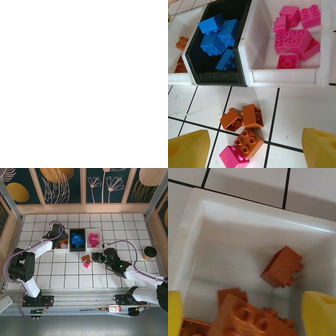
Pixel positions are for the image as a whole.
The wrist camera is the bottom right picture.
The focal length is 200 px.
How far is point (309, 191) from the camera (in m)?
0.253
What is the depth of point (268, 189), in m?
0.246
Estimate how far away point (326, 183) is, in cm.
26.2
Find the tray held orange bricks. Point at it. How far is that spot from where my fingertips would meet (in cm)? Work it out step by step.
Where the fingertips would meet: at (241, 301), depth ≈ 9.4 cm
Tray held orange bricks: at (282, 266), depth ≈ 17.8 cm
Forward = object depth - fingertip depth = 17.8 - 9.4 = 8.4 cm
Right of the fingertips ≈ 3.8 cm
Down from the fingertips ≈ 0.0 cm
Distance = √(forward² + right² + down²) = √(8.4² + 3.8² + 0.0²) = 9.2 cm
